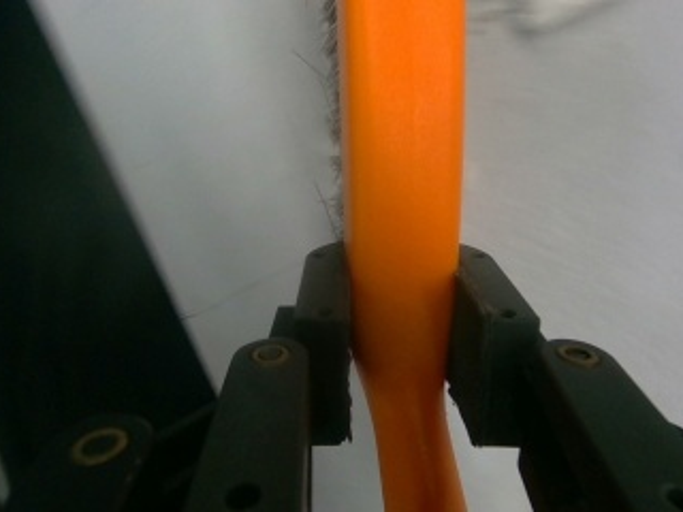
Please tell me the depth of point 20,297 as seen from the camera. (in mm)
212 mm
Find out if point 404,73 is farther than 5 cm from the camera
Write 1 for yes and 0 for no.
1
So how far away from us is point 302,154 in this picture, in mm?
181 mm
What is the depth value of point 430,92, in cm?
8.4 cm
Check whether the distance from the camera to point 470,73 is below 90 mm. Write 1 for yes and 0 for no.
0
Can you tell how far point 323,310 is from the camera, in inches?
3.2 in
